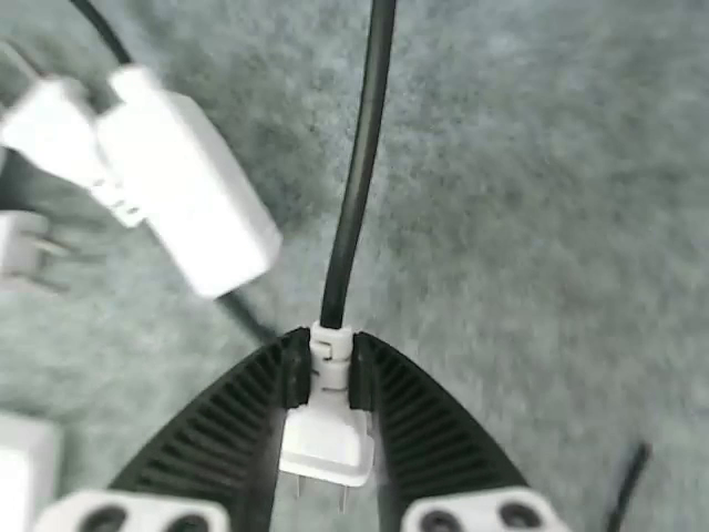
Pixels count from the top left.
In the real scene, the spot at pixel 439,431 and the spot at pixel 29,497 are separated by 16 cm, point to point.
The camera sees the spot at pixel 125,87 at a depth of 12 cm.
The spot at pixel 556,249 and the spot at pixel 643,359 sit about 5 cm from each other.
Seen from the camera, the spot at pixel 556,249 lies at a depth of 16 cm.
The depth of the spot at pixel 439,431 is 10 cm.
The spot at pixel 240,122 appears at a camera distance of 14 cm.
